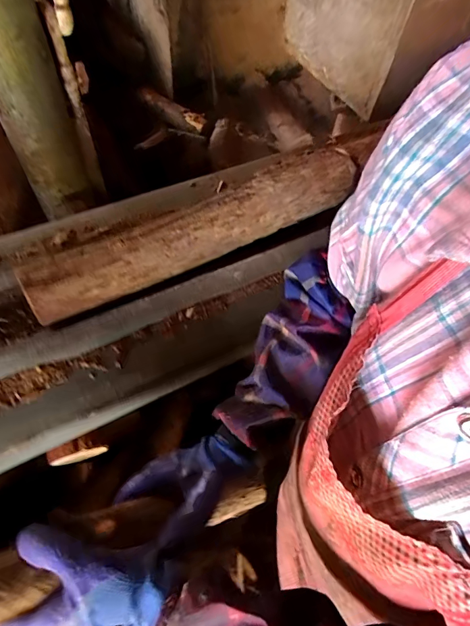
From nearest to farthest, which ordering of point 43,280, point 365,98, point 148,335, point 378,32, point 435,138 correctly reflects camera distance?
1. point 435,138
2. point 43,280
3. point 148,335
4. point 378,32
5. point 365,98

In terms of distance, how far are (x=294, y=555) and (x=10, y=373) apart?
0.502m

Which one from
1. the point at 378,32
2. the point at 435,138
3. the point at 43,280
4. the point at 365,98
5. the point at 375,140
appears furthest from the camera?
the point at 365,98

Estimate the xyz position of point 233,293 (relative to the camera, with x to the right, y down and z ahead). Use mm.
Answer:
(-2, -24, 588)

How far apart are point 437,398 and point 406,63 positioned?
1.009 metres

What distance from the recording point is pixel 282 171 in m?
0.617

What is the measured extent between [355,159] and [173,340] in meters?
0.408

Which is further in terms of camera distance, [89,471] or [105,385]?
[89,471]

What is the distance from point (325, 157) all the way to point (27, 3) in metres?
0.728

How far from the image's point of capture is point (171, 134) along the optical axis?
7.046ft

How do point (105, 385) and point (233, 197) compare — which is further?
point (233, 197)

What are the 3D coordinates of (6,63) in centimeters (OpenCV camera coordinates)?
(-50.5, -54.2, 91.9)

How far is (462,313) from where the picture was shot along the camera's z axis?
0.206m

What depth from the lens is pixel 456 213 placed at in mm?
219

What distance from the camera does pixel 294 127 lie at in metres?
2.204

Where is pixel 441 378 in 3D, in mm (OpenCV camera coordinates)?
(104, 34, 198)

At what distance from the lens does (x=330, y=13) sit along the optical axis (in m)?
0.988

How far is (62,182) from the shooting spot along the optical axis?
115.9cm

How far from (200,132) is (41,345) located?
2.029 meters

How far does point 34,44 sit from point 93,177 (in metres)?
0.335

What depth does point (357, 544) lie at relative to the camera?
0.256 m

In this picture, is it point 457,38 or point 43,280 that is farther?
point 457,38

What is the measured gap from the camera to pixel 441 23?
3.011 ft
